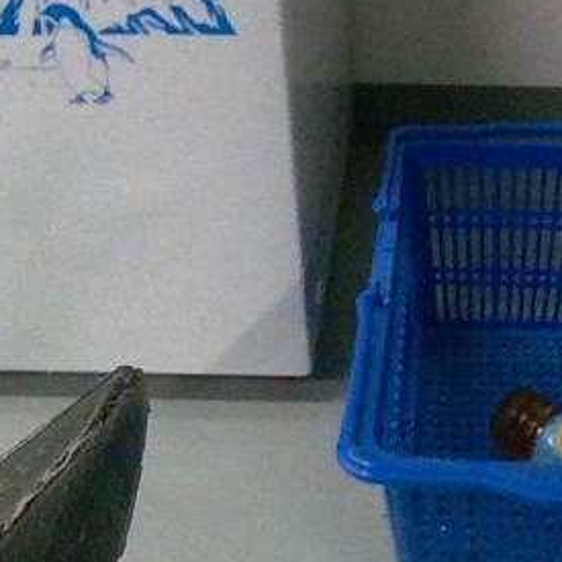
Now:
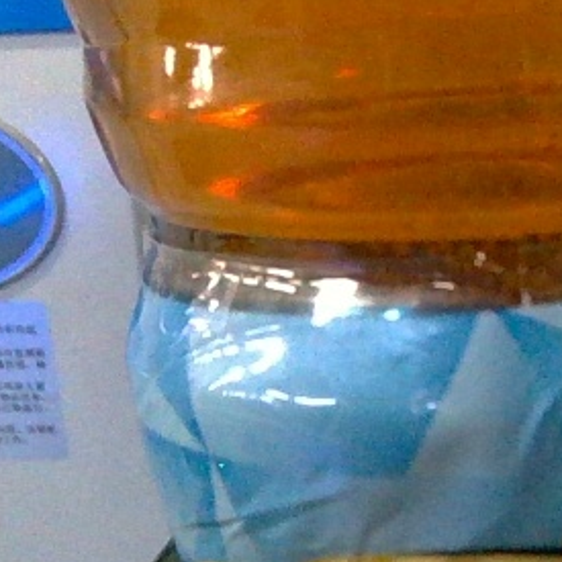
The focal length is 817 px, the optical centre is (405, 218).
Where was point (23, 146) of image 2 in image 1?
out of view
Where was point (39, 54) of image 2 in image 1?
out of view
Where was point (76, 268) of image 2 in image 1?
out of view
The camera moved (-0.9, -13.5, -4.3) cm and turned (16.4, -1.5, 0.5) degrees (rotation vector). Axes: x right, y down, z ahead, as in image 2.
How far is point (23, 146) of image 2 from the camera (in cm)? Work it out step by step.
In image 1: out of view, so can't triangulate
Depth ≈ 27.4 cm
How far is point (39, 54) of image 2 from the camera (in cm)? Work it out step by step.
In image 1: out of view, so can't triangulate
Depth ≈ 26.6 cm
